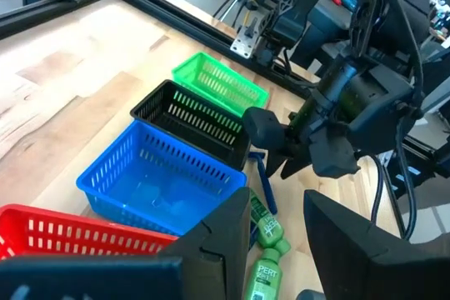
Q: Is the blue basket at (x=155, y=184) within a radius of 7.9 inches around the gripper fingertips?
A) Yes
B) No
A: B
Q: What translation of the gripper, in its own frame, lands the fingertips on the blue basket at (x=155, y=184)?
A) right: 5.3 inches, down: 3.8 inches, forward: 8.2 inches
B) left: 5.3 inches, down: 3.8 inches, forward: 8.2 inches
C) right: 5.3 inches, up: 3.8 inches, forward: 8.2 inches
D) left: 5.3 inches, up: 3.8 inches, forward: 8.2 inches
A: B
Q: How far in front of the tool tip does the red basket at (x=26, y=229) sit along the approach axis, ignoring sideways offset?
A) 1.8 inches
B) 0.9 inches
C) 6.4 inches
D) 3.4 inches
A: D
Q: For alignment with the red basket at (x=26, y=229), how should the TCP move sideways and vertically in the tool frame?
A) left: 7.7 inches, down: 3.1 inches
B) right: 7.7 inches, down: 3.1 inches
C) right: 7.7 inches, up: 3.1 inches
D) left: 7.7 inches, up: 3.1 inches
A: A
